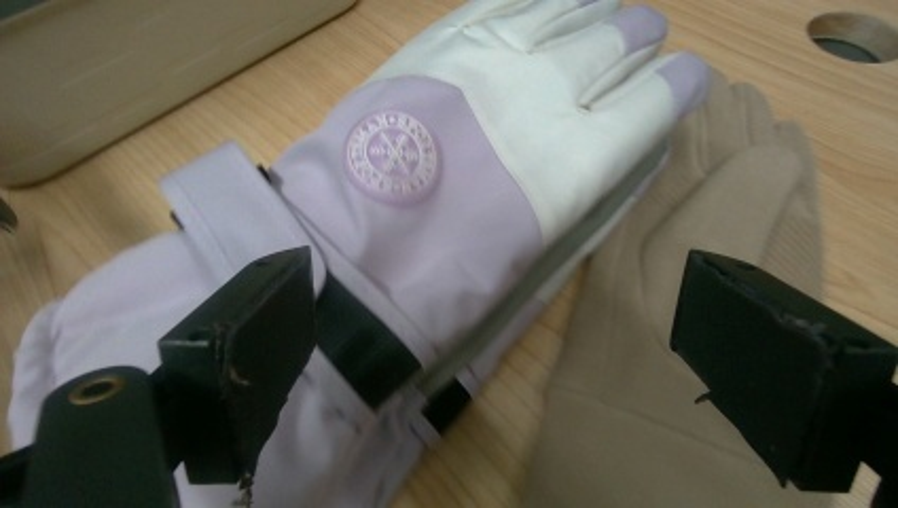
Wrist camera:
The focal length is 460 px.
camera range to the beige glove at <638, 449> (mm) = 155
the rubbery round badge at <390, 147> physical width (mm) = 27
